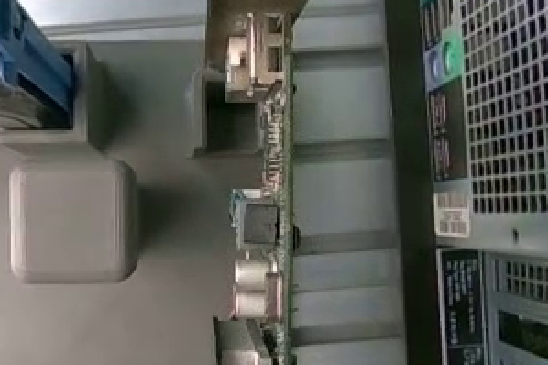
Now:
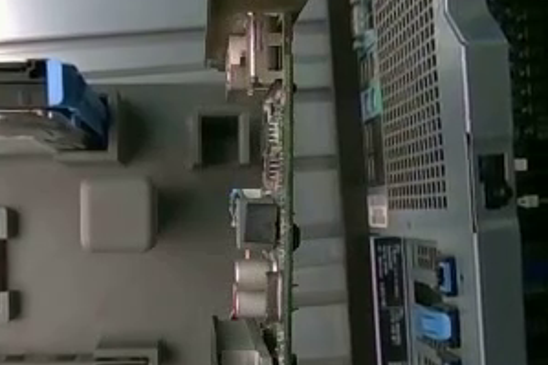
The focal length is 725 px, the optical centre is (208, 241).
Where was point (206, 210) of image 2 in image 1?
[208, 210]
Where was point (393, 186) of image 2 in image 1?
[482, 179]
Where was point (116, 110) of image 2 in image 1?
[85, 74]
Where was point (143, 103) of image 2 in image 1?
[127, 67]
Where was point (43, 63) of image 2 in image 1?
out of view
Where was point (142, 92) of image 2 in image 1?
[125, 52]
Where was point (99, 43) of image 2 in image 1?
out of view
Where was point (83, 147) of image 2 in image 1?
[38, 125]
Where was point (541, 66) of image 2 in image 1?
out of view
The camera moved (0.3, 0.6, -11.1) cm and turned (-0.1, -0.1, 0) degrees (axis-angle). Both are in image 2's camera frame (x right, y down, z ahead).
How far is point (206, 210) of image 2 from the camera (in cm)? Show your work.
Match in image 1: (208, 210)
Lens distortion: small
With the camera's turn undone = (208, 210) rotated by (0.1, 0.1, 0) degrees = (209, 209)
Disparity in x = 209 - 206 = 3 px, too small to triangulate
Depth ≈ 41.9 cm
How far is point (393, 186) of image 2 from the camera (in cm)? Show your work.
Match in image 1: (482, 179)
Lens distortion: small
With the camera's turn undone = (482, 179) rotated by (0.1, 0.1, 0) degrees = (483, 178)
Disparity in x = 483 - 393 = 90 px
Pixels from centre = 483 - 208 = 275 px
Depth = (focal length · move right - pixels from centre · move ahead) / disparity = (725 · 0.3 - 275 · (-11.1)) / 90 = (217.5 - (-3052.5)) / 90 = 3270 / 90 = 36.3 cm
